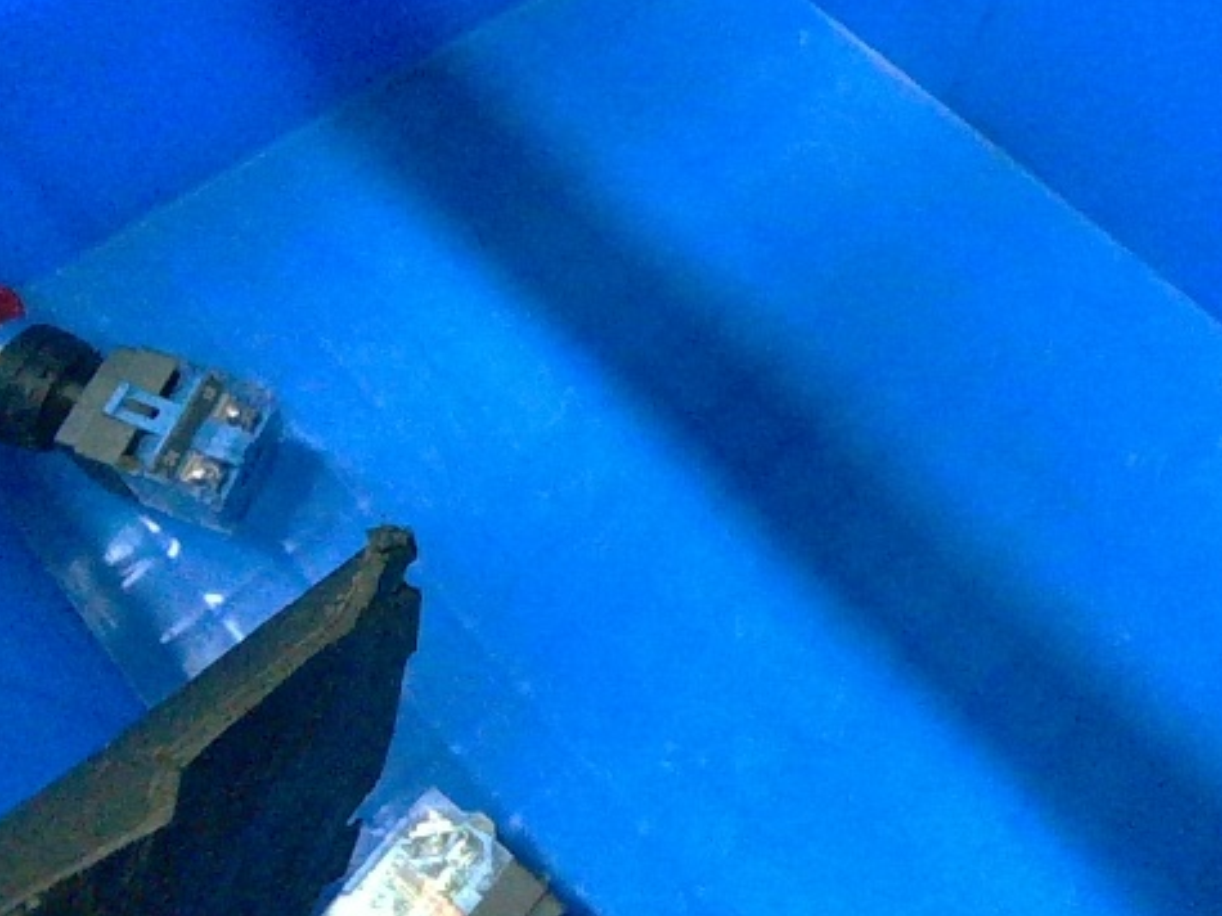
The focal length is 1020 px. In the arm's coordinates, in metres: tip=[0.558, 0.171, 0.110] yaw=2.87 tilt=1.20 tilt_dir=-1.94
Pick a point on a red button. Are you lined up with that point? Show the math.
Red button: pixel (83, 400)
Going straight down, the gripper lands at: (592, 898)
Offset right in the picture ~ -0.139 m
Offset up in the picture ~ 0.095 m
Picture right, in the arm's axes = (cos(yaw), sin(yaw)) = (cos(2.87), sin(2.87)) = (-0.963, 0.268)
Picture up, in the arm's axes = (-sin(yaw), cos(yaw)) = (-0.268, -0.963)
Move = offset right * picture right + offset up * picture up = -0.139 * (-0.963, 0.268) + 0.095 * (-0.268, -0.963) = (0.108, -0.129) m
Target = tip + move = (0.558, 0.171) + (0.108, -0.129) = (0.666, 0.042) m
Length of the move = sqrt(0.108**2 + (-0.129)**2) = 0.168 m
Lined up (within 0.02 m)? 0.168 >= 0.02, so no
